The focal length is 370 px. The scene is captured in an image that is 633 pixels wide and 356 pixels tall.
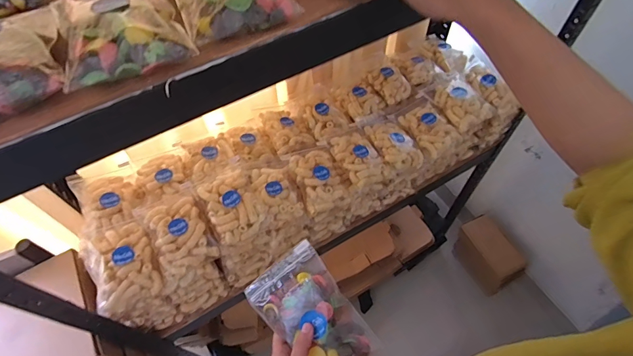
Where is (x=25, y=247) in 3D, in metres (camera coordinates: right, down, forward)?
(-0.492, 0.117, 0.620)

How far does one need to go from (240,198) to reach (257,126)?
203 mm

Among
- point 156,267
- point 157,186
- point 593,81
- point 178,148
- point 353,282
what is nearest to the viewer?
point 593,81

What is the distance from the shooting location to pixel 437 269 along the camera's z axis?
1.389 meters

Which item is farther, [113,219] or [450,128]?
[450,128]

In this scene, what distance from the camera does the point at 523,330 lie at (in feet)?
4.347

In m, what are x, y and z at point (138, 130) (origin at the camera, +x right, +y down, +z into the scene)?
(-0.418, -0.112, 0.858)

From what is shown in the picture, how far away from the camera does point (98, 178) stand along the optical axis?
631 millimetres

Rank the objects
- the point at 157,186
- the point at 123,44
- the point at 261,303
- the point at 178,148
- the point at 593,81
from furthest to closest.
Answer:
the point at 178,148
the point at 157,186
the point at 261,303
the point at 593,81
the point at 123,44

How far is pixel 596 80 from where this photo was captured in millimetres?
299

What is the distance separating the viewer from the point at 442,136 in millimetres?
695

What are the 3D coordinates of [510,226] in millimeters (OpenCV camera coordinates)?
(677, 168, 1278)

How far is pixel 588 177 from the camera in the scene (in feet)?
1.068

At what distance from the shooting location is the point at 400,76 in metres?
0.768

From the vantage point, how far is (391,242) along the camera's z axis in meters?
1.299

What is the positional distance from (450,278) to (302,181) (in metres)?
0.995

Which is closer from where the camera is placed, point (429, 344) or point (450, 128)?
point (450, 128)

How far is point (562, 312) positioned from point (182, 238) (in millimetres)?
1305

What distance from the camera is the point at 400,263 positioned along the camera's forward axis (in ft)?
4.207

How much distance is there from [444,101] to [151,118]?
0.662m

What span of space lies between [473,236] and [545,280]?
0.943ft

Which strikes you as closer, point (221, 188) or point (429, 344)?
point (221, 188)

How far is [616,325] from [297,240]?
511mm
